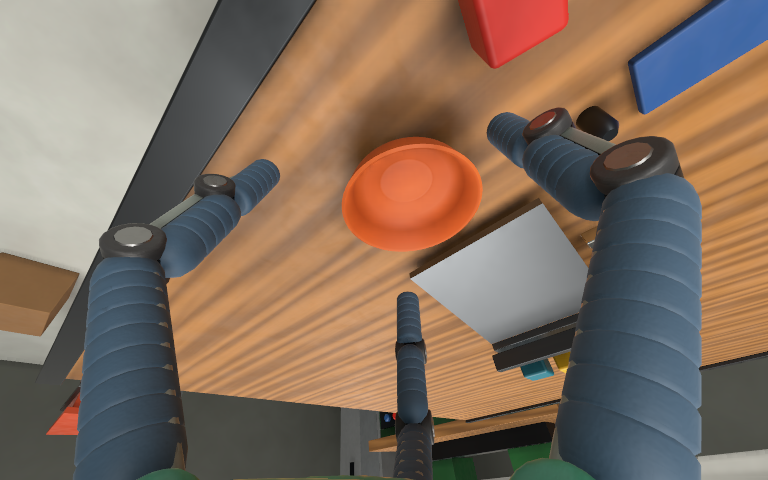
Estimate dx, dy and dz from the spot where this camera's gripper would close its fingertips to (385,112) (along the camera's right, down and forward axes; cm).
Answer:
(-0.2, -7.6, 3.7)

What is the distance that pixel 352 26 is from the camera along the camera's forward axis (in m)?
0.164

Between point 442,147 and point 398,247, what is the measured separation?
10.5 cm

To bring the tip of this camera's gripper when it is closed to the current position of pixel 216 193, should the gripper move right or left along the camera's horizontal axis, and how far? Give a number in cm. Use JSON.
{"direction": "left", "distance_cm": 7.0}

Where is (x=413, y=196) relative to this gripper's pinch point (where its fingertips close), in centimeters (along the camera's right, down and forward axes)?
(2.3, -2.3, 9.0)

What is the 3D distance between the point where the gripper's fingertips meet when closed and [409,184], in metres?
0.088

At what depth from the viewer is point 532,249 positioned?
0.969 feet

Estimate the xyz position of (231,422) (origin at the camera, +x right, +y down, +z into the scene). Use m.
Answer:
(-1.751, 2.095, 3.225)

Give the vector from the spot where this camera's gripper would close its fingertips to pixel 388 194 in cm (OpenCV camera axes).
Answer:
(0.1, -2.4, 8.6)

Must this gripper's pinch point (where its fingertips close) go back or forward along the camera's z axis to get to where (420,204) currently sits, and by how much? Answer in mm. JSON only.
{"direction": "forward", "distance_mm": 95}

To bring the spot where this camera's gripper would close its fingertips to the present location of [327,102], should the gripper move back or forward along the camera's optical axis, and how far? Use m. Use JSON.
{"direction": "forward", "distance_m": 0.028}

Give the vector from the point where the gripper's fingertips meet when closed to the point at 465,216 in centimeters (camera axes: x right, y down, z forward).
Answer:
(6.6, -0.3, 7.3)

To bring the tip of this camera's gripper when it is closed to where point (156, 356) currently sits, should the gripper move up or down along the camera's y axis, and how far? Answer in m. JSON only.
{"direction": "down", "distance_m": 0.042}

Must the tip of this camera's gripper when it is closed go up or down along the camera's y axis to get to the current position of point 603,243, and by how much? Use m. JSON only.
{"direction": "down", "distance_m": 0.017}

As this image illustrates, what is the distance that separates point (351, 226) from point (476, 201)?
0.335 ft

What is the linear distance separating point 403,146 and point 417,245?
0.345 ft

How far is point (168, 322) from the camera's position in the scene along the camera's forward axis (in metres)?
0.071

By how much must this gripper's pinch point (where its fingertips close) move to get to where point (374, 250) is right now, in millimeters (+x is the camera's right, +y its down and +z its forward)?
(-14, 29, 155)

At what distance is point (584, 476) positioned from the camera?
35 millimetres

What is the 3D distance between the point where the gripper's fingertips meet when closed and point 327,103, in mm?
94
